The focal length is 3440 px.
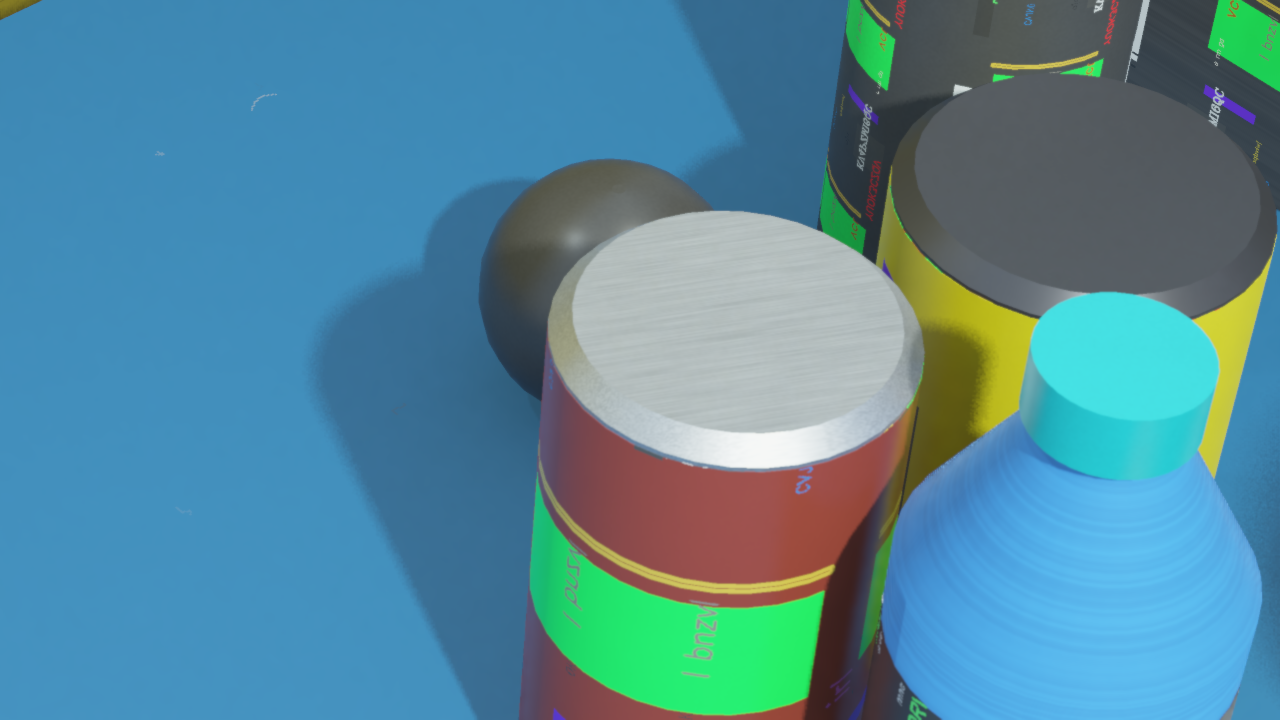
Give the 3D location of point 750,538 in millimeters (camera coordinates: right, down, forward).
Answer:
(19, 31, 588)

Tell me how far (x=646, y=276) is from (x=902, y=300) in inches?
1.79

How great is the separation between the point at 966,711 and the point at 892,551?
31 millimetres

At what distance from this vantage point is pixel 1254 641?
0.719m

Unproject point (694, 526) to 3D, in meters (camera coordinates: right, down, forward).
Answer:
(0.009, 0.028, 0.587)

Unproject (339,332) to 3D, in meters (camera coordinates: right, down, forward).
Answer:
(-0.067, -0.006, 0.769)

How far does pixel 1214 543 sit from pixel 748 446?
0.079 metres

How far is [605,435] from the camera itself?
0.584 metres

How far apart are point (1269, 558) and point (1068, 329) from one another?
206 millimetres

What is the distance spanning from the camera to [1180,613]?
0.554 m

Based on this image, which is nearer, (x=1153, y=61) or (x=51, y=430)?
(x=51, y=430)

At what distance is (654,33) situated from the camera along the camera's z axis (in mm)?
859

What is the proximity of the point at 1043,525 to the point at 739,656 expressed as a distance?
0.079 meters

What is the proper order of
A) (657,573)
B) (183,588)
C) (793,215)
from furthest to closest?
1. (793,215)
2. (183,588)
3. (657,573)

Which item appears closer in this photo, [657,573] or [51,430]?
[657,573]

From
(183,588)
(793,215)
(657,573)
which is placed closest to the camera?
(657,573)

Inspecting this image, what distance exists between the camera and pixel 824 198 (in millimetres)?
780

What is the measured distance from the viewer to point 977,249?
0.635 meters

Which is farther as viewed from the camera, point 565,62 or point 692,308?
point 565,62

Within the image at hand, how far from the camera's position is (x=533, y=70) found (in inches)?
33.23

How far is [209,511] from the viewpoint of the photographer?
72.5 centimetres

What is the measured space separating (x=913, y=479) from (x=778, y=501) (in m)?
0.093

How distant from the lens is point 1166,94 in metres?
0.834
